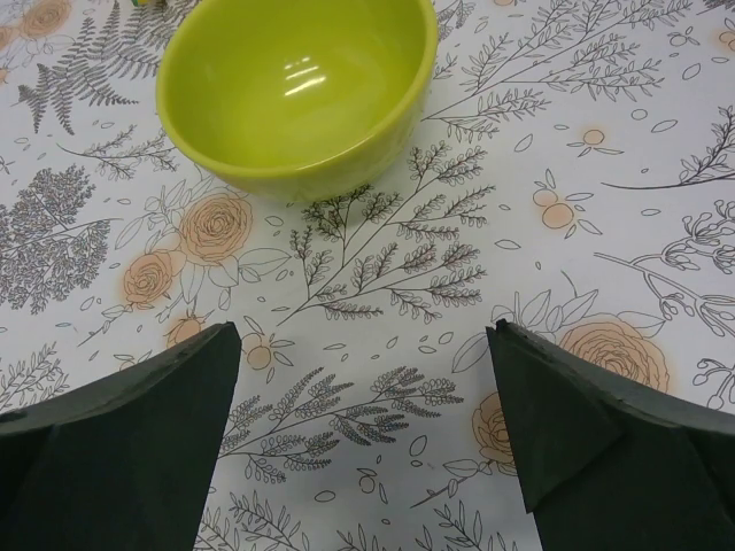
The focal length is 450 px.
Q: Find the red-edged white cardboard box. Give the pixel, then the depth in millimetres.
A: not in this picture
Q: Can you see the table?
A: yes
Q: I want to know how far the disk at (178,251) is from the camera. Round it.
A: not in frame
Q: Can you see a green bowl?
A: yes
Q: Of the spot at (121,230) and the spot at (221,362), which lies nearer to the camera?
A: the spot at (221,362)
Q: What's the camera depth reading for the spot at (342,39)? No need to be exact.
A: 198 millimeters
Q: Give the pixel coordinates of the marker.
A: marker not found
